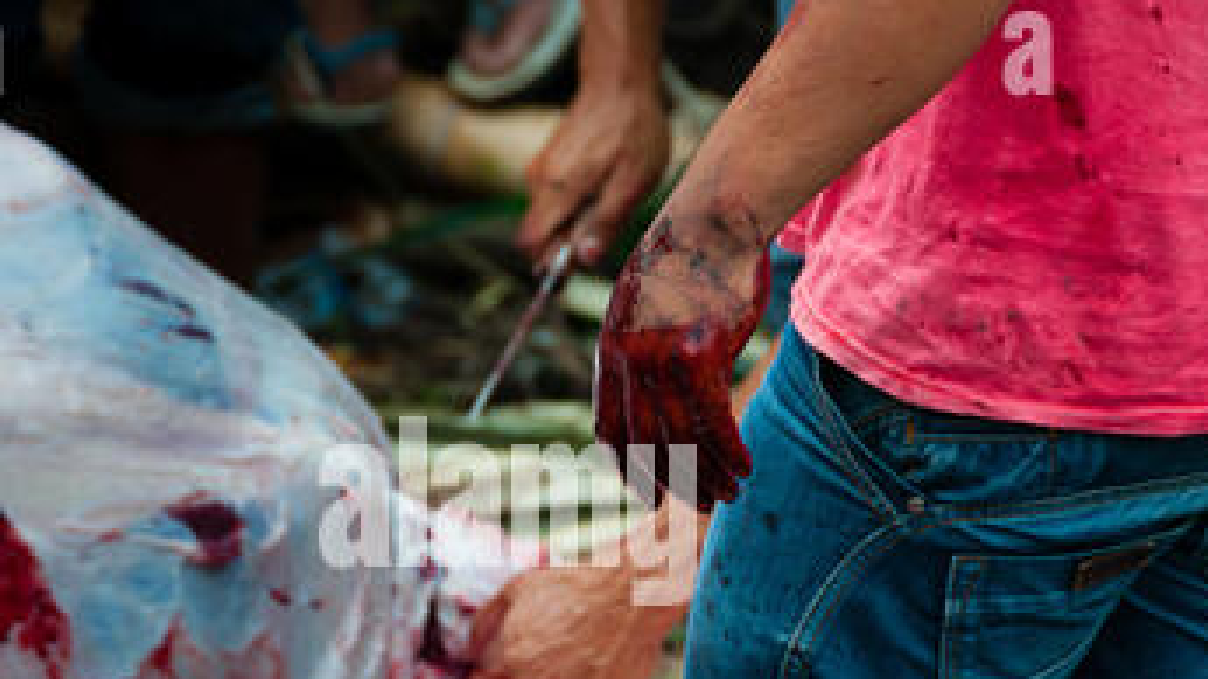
the sandal at pixel (320, 78) depth value: 2.27m
the sandal at pixel (320, 78) distance from the point at (197, 162): 0.34m
the point at (197, 162) or the point at (197, 533) nearer camera: the point at (197, 533)
viewer distance to the point at (908, 271): 0.91m
